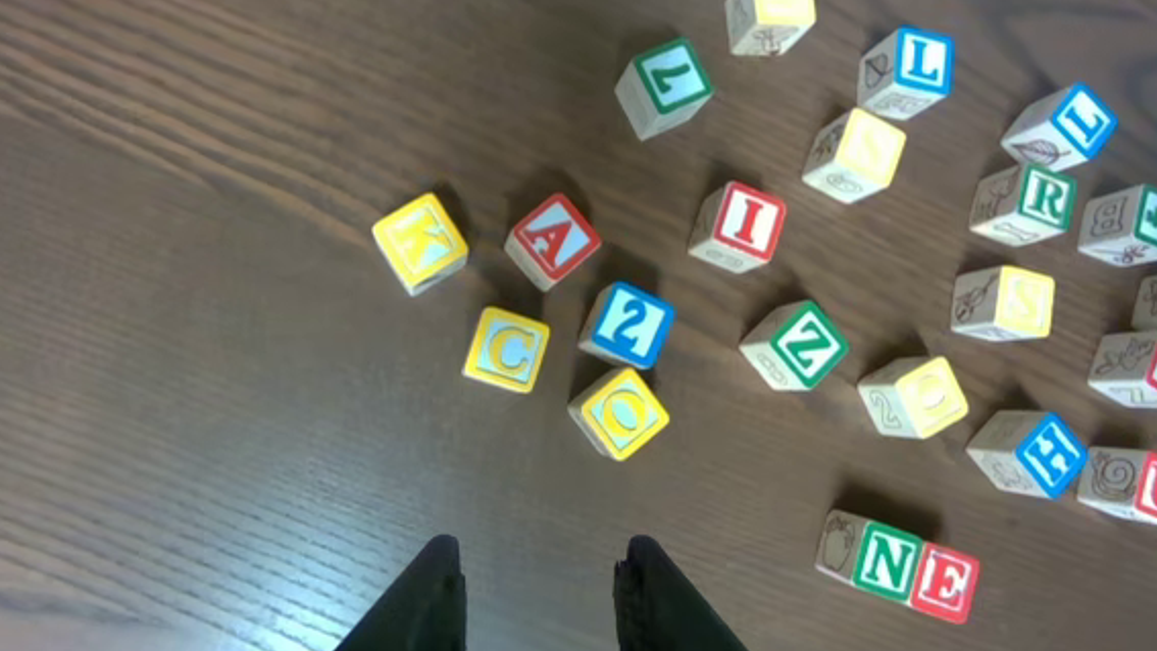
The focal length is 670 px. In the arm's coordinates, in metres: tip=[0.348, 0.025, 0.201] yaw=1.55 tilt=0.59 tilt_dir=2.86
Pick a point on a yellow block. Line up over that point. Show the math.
Yellow block: at (505, 356)
Going straight down, the gripper lands at: (453, 464)
Error right in the image ≈ 0.019 m
Error up in the image ≈ 0.047 m
Image right, in the arm's axes = (cos(yaw), sin(yaw)) = (cos(1.55), sin(1.55)) = (0.021, 1.000)
Image up, in the arm's axes = (-sin(yaw), cos(yaw)) = (-1.000, 0.021)
Move = error right × image right + error up × image up = 0.019 × (0.021, 1.000) + 0.047 × (-1.000, 0.021) = (-0.047, 0.020) m
Target = tip + move = (0.348, 0.025) + (-0.047, 0.020) = (0.301, 0.045) m
Distance to move = √((-0.047)² + 0.020²) = 0.051 m
Lined up before the move (within 0.02 m)? 0.051 ≥ 0.02, so no
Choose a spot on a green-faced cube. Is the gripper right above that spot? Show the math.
Green-faced cube: at (664, 86)
Going straight down, the gripper lands at: (453, 464)
Error right in the image ≈ 0.087 m
Error up in the image ≈ 0.170 m
Image right, in the arm's axes = (cos(yaw), sin(yaw)) = (cos(1.55), sin(1.55)) = (0.021, 1.000)
Image up, in the arm's axes = (-sin(yaw), cos(yaw)) = (-1.000, 0.021)
Move = error right × image right + error up × image up = 0.087 × (0.021, 1.000) + 0.170 × (-1.000, 0.021) = (-0.168, 0.091) m
Target = tip + move = (0.348, 0.025) + (-0.168, 0.091) = (0.180, 0.116) m
Distance to move = √((-0.168)² + 0.091²) = 0.191 m
Lined up (within 0.02 m)? 0.191 ≥ 0.02, so no
